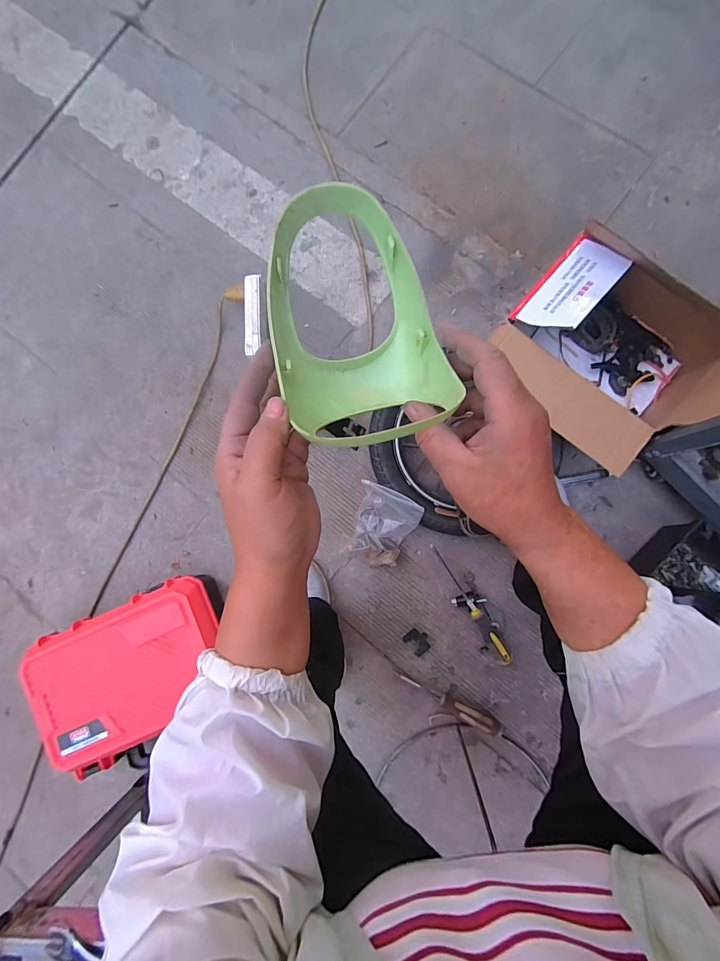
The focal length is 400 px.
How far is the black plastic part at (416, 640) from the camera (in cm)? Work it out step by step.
Edges: (408, 630), (428, 652)
True span parallel to the image plane ≈ 5.7 cm
Span in pixels = √((428 - 408)² + (652 - 630)²) = 30 px
Distance = focal length · true span / span in pixels = 400 · 5.7 / 30 = 76.0 cm
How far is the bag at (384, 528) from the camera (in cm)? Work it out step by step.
Edges: (374, 482), (374, 567)
True span parallel to the image plane ≈ 16.7 cm
Span in pixels = 567 - 482 = 85 px
Distance = focal length · true span / span in pixels = 400 · 16.7 / 85 = 78.6 cm
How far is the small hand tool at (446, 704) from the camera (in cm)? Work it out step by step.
Edges: (396, 674), (502, 731)
True span parallel to the image plane ≈ 22.9 cm
Span in pixels = √((502 - 396)² + (731 - 674)²) = 120 px
Distance = focal length · true span / span in pixels = 400 · 22.9 / 120 = 76.3 cm
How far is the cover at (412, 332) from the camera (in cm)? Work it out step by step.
Edges: (296, 195), (399, 438)
True span parallel to the image plane ≈ 18.6 cm
Span in pixels = √((399 - 296)² + (438 - 195)²) = 264 px
Distance = focal length · true span / span in pixels = 400 · 18.6 / 264 = 28.2 cm
